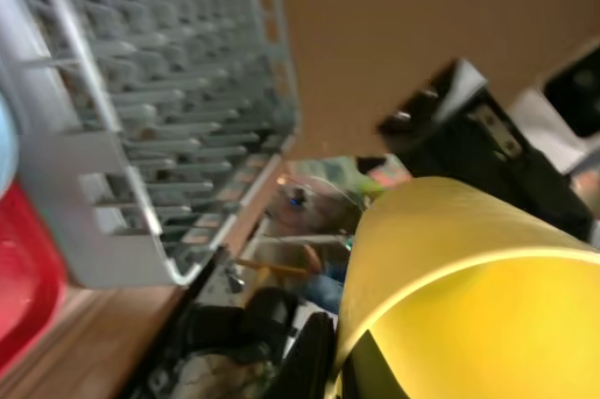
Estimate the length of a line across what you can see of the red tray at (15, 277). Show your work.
True size ≈ 13.8 cm
Opposite edges: (15, 182), (15, 360)
Size in the image = 360 - 182 = 178 px
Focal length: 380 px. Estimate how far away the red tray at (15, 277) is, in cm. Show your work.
Depth = focal length × true size / size in the image = 380 × 13.8 / 178 = 29.5 cm
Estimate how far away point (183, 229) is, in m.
0.44
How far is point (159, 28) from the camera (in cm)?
46.4
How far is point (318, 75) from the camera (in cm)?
81.9
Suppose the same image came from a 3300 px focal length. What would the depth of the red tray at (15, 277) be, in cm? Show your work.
Depth = focal length × true size / size in the image = 3300 × 13.8 / 178 = 255.8 cm
